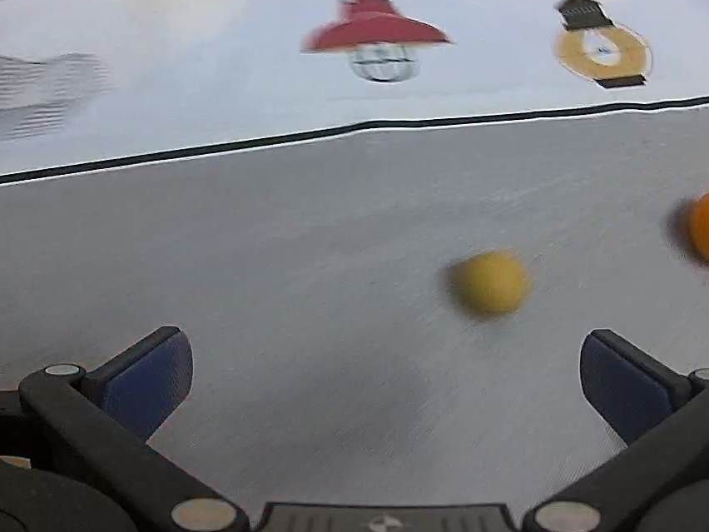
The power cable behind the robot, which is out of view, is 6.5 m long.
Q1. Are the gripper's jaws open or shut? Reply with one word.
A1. Open

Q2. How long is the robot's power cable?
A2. 6.5 m

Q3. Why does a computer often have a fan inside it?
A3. A fan moves air over the hot parts to keep them from overheating.

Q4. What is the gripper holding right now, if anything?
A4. Nothing, it's empty

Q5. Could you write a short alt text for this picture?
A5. A robot gripper with blue pads reaches over a grey surface with a small yellow ball-like object and part of an orange one.

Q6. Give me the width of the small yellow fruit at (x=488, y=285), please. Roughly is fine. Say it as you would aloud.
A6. three centimetres

